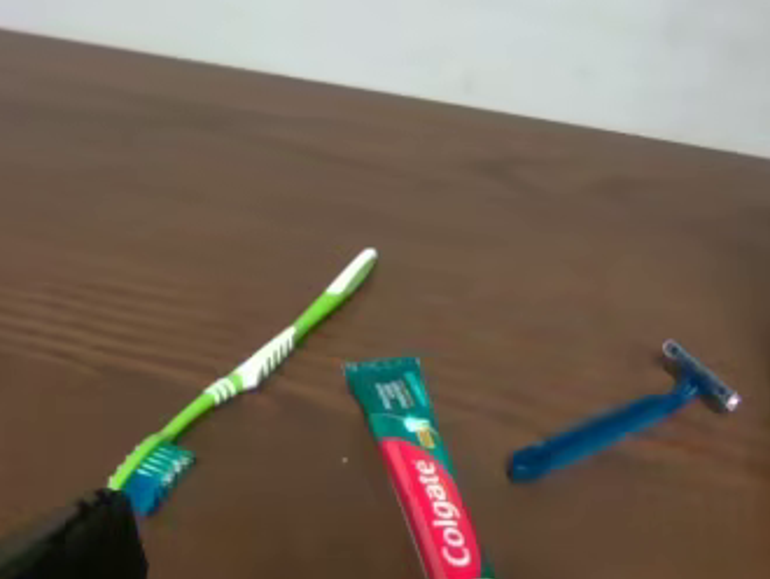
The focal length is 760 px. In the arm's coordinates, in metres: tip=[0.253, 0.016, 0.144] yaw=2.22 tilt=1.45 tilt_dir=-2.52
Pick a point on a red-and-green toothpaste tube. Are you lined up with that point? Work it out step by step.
Red-and-green toothpaste tube: pixel (428, 512)
Where the gripper would land if it went straight down: below the image
Error right in the image ≈ 0.004 m
Error up in the image ≈ 0.111 m
Image right, in the arm's axes = (cos(yaw), sin(yaw)) = (cos(2.22), sin(2.22)) = (-0.605, 0.797)
Image up, in the arm's axes = (-sin(yaw), cos(yaw)) = (-0.797, -0.605)
Move = error right × image right + error up × image up = 0.004 × (-0.605, 0.797) + 0.111 × (-0.797, -0.605) = (-0.091, -0.064) m
New position = tip + move = (0.253, 0.016) + (-0.091, -0.064) = (0.162, -0.048) m
Distance to move = √((-0.091)² + (-0.064)²) = 0.111 m
Lined up (within 0.02 m)? 0.111 ≥ 0.02, so no
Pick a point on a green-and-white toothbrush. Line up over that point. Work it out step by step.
Green-and-white toothbrush: pixel (255, 372)
Where the gripper would land if it went straight down: below the image
Error right in the image ≈ -0.073 m
Error up in the image ≈ 0.182 m
Image right, in the arm's axes = (cos(yaw), sin(yaw)) = (cos(2.22), sin(2.22)) = (-0.605, 0.797)
Image up, in the arm's axes = (-sin(yaw), cos(yaw)) = (-0.797, -0.605)
Move = error right × image right + error up × image up = -0.073 × (-0.605, 0.797) + 0.182 × (-0.797, -0.605) = (-0.101, -0.168) m
New position = tip + move = (0.253, 0.016) + (-0.101, -0.168) = (0.152, -0.152) m
Distance to move = √((-0.101)² + (-0.168)²) = 0.196 m
Lined up before the move (within 0.02 m)? 0.196 ≥ 0.02, so no
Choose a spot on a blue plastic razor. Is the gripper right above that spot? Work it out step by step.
Blue plastic razor: pixel (628, 428)
Where the gripper would land if it went straight down: below the image
Error right in the image ≈ 0.089 m
Error up in the image ≈ 0.176 m
Image right, in the arm's axes = (cos(yaw), sin(yaw)) = (cos(2.22), sin(2.22)) = (-0.605, 0.797)
Image up, in the arm's axes = (-sin(yaw), cos(yaw)) = (-0.797, -0.605)
Move = error right × image right + error up × image up = 0.089 × (-0.605, 0.797) + 0.176 × (-0.797, -0.605) = (-0.194, -0.036) m
New position = tip + move = (0.253, 0.016) + (-0.194, -0.036) = (0.059, -0.020) m
Distance to move = √((-0.194)² + (-0.036)²) = 0.197 m
Lined up (within 0.02 m)? 0.197 ≥ 0.02, so no
